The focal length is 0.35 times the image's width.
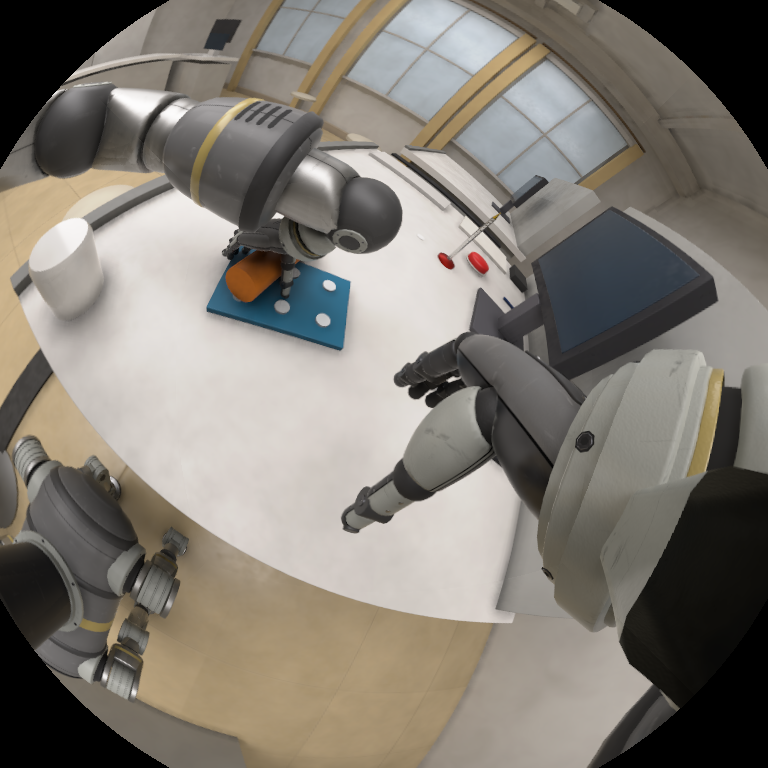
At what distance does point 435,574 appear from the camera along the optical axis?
1.046ft

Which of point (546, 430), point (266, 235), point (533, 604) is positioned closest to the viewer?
point (546, 430)

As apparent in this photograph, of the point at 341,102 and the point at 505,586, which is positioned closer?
the point at 505,586

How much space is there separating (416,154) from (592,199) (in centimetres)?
116.5

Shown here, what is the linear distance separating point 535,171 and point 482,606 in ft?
13.35

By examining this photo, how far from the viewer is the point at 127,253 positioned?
225 millimetres

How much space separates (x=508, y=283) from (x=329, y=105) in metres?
4.23

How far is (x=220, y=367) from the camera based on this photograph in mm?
273

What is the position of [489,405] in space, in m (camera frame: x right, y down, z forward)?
(0.030, 0.006, 0.072)

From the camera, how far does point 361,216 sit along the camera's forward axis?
0.18m

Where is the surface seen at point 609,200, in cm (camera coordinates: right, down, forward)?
(304.6, -247.9, 201.5)

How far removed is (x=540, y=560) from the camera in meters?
0.35

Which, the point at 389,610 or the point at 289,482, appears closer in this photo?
the point at 289,482

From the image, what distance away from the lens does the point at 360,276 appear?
1.525ft

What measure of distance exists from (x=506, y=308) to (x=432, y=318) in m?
0.44

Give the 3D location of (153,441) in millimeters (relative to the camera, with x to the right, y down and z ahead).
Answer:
(-243, 61, 201)

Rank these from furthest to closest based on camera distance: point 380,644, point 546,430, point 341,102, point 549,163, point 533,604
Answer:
point 341,102
point 549,163
point 380,644
point 533,604
point 546,430

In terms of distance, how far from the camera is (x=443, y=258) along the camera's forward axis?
66.7 cm

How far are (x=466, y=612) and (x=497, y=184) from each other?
4.13m

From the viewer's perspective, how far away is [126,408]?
0.19 metres

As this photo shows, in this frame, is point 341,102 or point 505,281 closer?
point 505,281

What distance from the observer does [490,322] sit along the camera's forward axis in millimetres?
659

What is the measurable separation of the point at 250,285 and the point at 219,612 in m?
1.10
